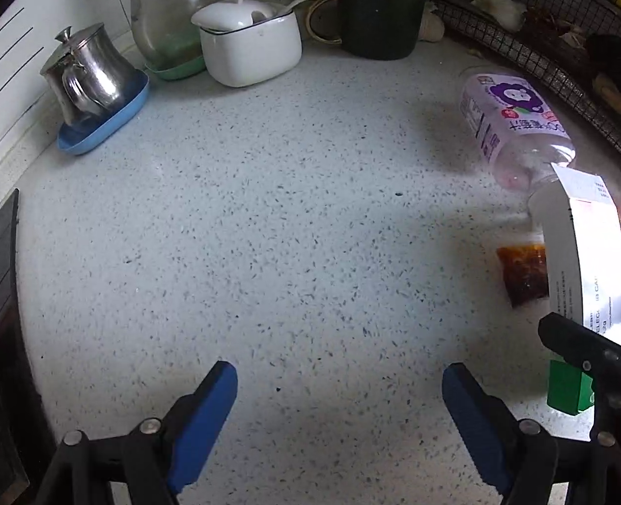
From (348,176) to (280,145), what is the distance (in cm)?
5.4

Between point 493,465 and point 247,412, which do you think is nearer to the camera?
point 493,465

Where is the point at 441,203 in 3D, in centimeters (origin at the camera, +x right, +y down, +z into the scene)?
(7.9, -3.2, 17.1)

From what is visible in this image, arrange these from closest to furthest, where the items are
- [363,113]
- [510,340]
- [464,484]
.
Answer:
[464,484], [510,340], [363,113]

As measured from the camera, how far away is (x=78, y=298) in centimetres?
16.5

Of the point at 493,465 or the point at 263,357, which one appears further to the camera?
the point at 263,357

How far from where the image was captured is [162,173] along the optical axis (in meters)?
0.197

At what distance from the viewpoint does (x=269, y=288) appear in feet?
0.500

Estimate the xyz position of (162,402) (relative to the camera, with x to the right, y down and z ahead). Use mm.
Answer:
(-80, 77, 132)

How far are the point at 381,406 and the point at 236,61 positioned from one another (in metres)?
0.253

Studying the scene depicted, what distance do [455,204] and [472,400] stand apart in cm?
12.7

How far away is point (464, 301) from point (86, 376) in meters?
0.233

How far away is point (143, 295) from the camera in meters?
0.160

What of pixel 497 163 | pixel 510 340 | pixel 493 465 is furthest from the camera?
pixel 497 163

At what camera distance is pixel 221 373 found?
97 mm

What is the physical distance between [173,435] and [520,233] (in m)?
0.208

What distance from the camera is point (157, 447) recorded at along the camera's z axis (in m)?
0.061

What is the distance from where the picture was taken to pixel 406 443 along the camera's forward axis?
0.378 ft

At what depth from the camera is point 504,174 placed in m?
0.167

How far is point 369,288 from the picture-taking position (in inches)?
5.87

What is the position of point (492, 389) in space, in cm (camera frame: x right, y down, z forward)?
(9.3, 6.8, 12.2)

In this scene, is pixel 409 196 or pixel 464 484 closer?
pixel 464 484

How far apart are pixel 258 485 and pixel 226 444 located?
0.026m
